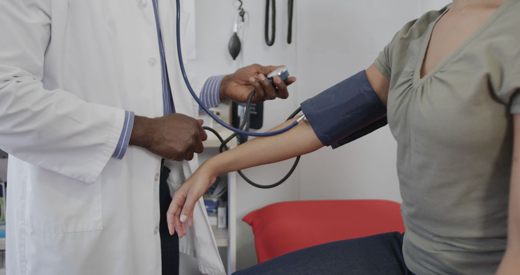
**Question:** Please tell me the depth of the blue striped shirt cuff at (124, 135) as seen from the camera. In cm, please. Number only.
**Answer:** 98.1

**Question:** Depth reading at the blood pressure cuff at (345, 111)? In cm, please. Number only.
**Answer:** 102.8

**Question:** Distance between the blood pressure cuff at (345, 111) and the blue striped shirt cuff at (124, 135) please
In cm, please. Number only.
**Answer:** 42.8

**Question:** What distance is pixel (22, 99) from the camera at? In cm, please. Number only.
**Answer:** 90.0

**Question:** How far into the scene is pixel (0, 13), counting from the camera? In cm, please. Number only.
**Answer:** 88.1

